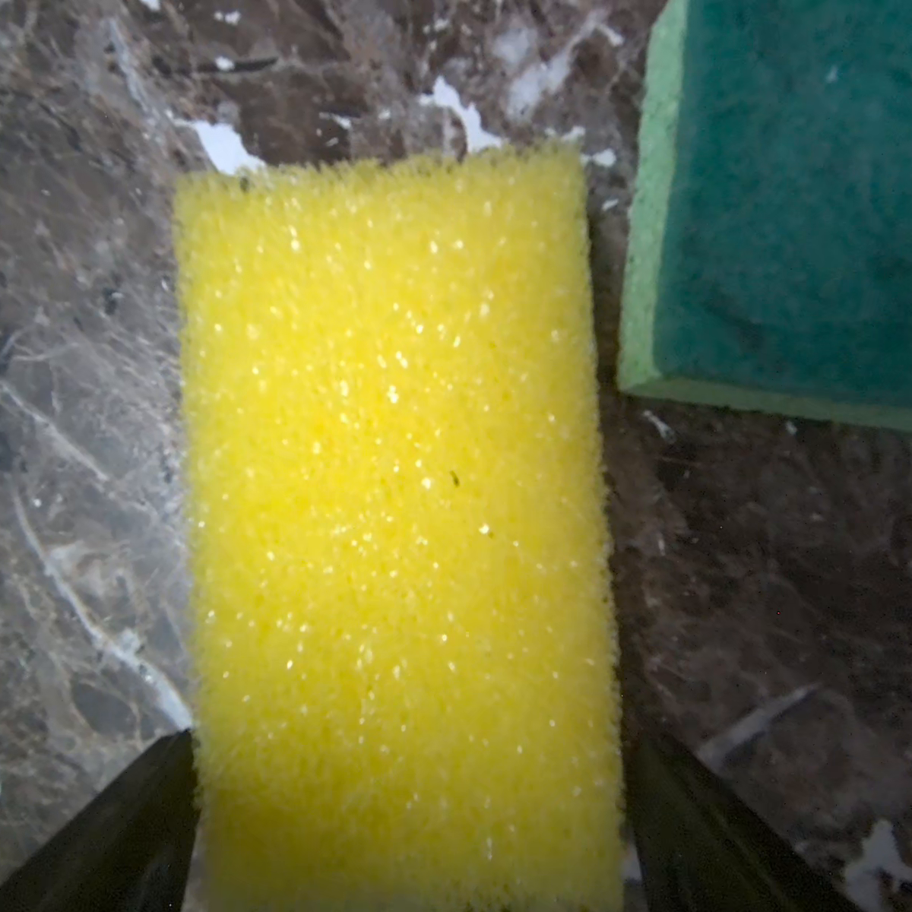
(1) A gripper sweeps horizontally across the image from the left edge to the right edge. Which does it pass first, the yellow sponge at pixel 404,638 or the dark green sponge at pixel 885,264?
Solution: The yellow sponge
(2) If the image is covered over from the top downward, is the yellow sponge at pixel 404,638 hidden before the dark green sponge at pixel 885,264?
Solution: No
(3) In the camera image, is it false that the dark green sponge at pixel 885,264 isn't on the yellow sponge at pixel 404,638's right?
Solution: Yes
